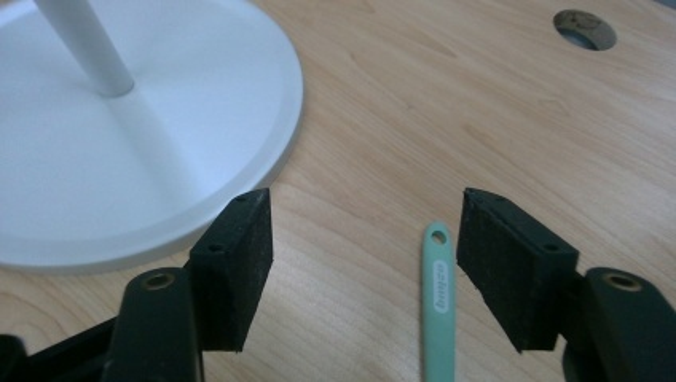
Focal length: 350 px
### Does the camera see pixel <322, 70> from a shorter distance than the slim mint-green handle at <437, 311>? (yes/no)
No

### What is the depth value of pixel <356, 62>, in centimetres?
23.4 centimetres

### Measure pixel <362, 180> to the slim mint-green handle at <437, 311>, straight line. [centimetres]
7.6 centimetres

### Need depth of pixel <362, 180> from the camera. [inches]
7.5 inches

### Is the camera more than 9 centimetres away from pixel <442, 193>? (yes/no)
Yes

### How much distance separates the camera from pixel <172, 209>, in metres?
0.163 metres

